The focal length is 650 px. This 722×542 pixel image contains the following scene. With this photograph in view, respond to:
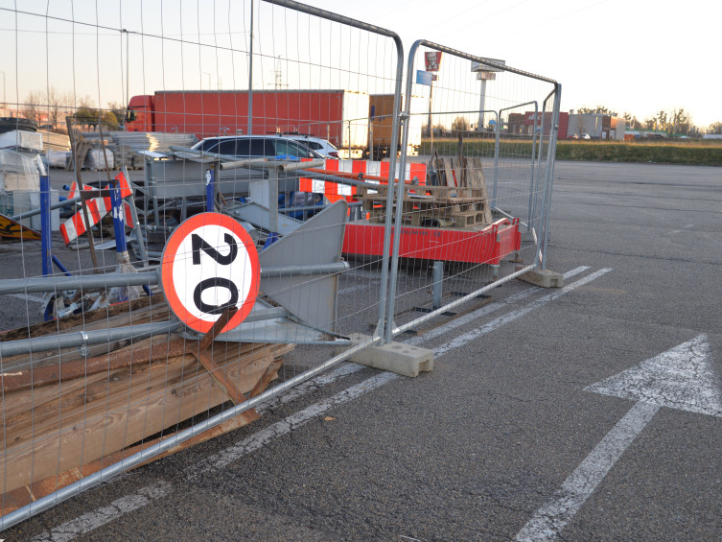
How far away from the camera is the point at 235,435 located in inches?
147

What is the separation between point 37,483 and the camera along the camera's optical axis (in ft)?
9.00

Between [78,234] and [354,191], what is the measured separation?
3.05m

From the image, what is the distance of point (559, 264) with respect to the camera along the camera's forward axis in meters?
9.38

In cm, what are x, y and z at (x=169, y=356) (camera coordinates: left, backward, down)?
(102, -343, 45)

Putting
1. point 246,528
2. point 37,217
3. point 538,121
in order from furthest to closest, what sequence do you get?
1. point 37,217
2. point 538,121
3. point 246,528

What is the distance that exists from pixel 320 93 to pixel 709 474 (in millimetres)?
3305

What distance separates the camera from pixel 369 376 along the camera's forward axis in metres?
4.75

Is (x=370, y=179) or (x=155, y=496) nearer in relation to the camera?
(x=155, y=496)

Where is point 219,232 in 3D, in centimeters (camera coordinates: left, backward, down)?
(73, -333, -20)

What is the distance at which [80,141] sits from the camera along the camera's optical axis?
430 centimetres

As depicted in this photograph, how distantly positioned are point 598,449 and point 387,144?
264 centimetres

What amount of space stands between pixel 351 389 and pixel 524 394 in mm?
1182

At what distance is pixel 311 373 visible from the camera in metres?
4.08

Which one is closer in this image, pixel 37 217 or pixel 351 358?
pixel 351 358

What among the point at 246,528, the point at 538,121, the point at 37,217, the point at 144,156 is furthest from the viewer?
the point at 37,217

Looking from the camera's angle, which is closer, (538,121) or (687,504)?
(687,504)

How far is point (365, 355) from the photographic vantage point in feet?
16.2

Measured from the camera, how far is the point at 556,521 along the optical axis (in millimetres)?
3023

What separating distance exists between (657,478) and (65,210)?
9.68 meters

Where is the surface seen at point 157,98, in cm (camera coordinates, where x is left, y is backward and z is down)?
(108, -344, -92)

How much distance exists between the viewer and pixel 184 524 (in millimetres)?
2843

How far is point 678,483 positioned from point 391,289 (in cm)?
219
